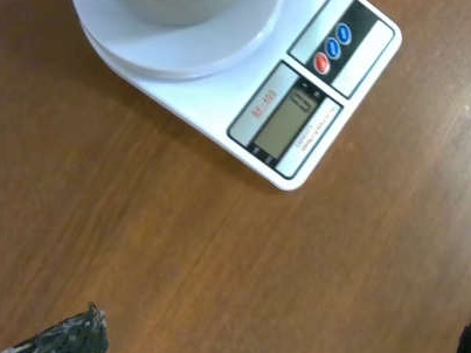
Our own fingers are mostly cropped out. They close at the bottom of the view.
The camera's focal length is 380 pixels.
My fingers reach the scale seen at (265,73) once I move 15 millimeters left, 37 millimeters up and 208 millimeters forward.
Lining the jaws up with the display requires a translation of 6 millimeters right and 14 millimeters up.
